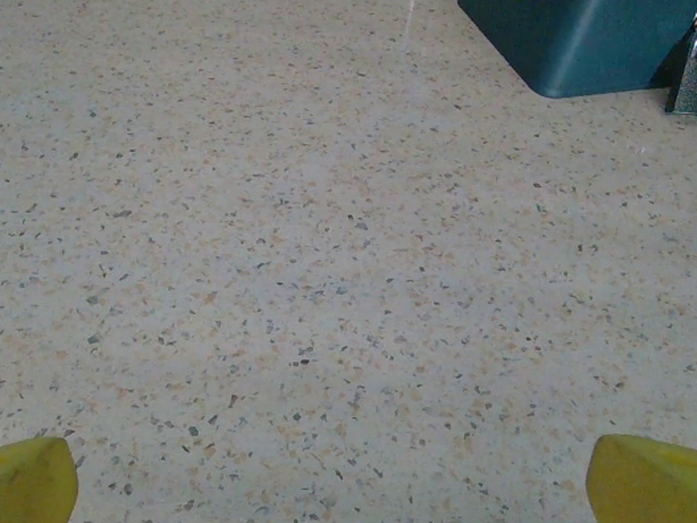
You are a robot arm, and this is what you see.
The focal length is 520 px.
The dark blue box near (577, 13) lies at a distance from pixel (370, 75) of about 10.9 cm.
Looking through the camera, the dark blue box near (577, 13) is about 26.7 cm away.
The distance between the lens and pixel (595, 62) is 28.8 cm.
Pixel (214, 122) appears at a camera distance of 25.8 cm.
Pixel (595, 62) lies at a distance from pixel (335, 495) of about 26.3 cm.
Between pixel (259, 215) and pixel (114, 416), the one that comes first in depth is pixel (114, 416).
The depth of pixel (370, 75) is 29.7 cm.
